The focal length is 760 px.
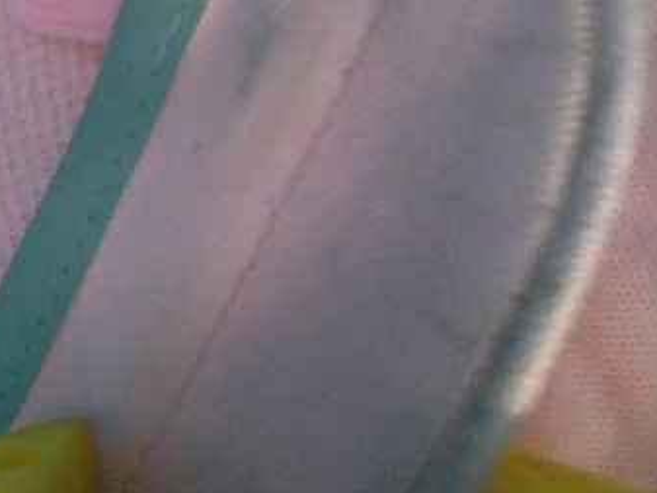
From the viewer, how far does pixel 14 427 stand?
92 millimetres

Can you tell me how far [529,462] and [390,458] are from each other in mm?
14

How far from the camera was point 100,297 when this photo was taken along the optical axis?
0.288 ft

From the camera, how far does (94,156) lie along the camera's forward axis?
0.085 m

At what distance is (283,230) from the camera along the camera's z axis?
83mm

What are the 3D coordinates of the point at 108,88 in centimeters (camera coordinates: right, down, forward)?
(-2.5, -1.8, 8.3)

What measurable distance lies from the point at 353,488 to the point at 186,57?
4.9 cm

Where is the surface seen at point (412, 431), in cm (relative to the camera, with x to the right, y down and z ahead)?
(0.8, 1.8, 8.0)

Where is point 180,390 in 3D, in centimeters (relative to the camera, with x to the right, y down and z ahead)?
(-1.7, 1.6, 8.6)

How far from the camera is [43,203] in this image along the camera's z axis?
8.8 cm

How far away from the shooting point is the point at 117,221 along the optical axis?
0.283ft

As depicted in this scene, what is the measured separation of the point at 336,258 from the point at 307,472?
0.023 m

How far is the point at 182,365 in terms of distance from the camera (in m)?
0.086

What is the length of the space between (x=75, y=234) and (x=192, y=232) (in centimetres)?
1.5

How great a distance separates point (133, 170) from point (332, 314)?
28mm

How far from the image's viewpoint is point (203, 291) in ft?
0.278

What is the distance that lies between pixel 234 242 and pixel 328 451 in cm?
2.4

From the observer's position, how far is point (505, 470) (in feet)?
0.260
